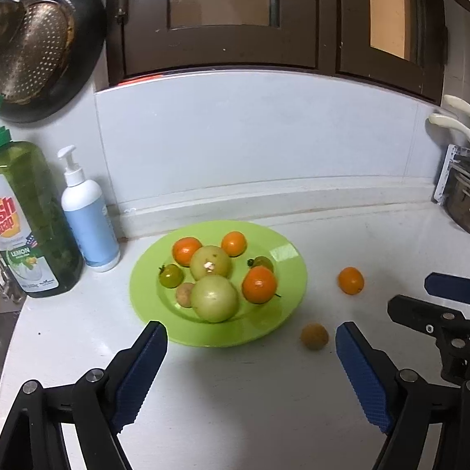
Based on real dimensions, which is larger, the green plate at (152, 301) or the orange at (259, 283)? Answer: The green plate.
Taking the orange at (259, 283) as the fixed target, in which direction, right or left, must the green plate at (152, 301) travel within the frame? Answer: Right.
